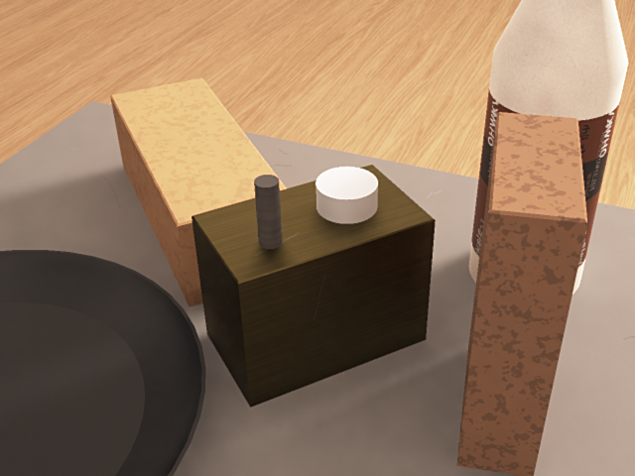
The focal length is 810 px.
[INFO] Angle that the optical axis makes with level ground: 36 deg
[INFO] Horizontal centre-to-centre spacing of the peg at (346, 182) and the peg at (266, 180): 0.036 metres
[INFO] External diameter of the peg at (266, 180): 0.009 metres
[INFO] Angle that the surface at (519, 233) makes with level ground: 90 deg
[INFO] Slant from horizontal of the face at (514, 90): 90 deg
